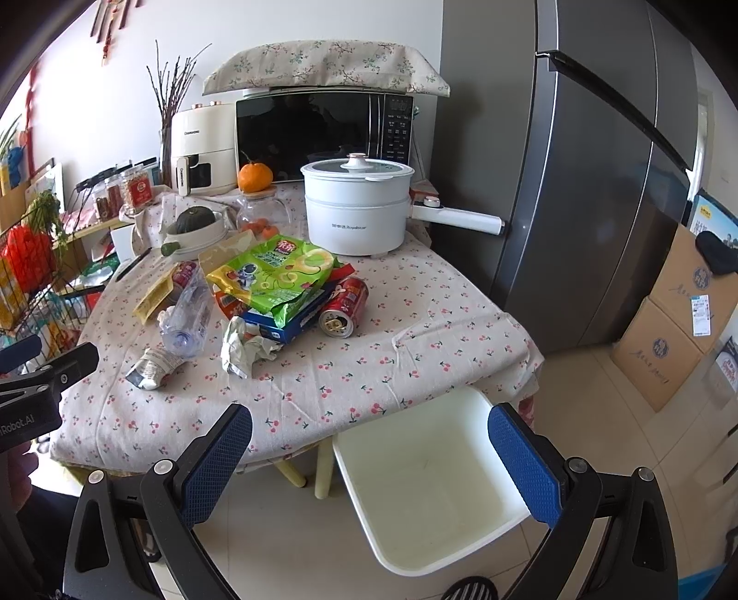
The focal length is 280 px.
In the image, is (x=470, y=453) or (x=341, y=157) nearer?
(x=470, y=453)

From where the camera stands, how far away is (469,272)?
0.765 metres

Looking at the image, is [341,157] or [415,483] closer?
[415,483]

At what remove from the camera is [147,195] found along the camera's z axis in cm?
62.0

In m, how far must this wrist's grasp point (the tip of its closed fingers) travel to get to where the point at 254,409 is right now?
0.220

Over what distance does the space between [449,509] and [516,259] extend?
0.535 metres

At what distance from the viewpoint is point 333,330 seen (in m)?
0.389

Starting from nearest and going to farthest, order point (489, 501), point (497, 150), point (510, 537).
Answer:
1. point (489, 501)
2. point (510, 537)
3. point (497, 150)

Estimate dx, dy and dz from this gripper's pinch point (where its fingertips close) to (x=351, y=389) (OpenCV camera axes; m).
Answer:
(-0.024, 0.039, 0.199)

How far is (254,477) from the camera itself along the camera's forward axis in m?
0.504

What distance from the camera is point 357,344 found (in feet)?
1.271

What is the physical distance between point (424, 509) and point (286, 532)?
0.270 m

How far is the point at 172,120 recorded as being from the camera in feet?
1.738

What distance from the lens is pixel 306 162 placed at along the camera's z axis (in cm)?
63.5

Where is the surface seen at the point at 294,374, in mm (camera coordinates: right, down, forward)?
(-95, 62, 343)

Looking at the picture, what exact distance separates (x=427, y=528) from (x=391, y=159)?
845 millimetres

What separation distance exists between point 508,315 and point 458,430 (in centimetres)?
21.1

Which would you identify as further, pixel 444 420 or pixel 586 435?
pixel 586 435

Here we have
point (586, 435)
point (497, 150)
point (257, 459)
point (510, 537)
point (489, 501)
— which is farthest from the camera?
point (586, 435)

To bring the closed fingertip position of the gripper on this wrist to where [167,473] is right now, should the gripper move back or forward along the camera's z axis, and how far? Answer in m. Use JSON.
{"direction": "back", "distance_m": 0.070}

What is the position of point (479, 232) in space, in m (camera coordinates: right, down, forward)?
(0.285, -0.242, 0.683)

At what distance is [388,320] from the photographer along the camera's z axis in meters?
0.430

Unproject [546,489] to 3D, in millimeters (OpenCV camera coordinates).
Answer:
(50, 47, 59)

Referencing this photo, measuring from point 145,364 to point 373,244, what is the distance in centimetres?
45.7

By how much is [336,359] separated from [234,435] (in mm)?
275

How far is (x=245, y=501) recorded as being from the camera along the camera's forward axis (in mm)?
459

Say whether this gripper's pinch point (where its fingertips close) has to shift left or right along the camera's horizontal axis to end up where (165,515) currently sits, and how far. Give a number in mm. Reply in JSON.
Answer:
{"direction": "left", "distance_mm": 51}
